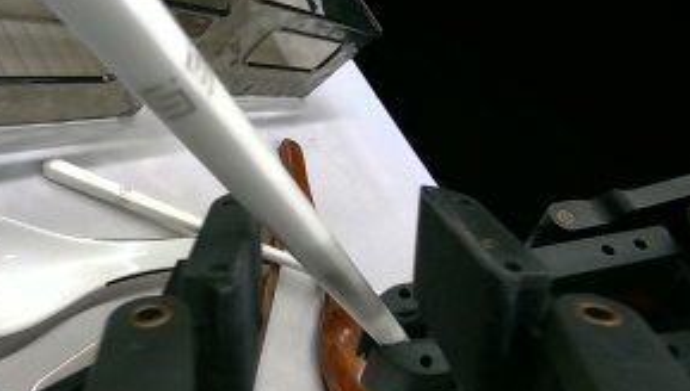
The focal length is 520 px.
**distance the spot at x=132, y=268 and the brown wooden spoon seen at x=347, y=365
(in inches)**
My estimate is 4.5 inches.

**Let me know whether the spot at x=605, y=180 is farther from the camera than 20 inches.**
yep

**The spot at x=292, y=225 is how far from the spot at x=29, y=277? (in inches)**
They're about 5.1 inches apart.

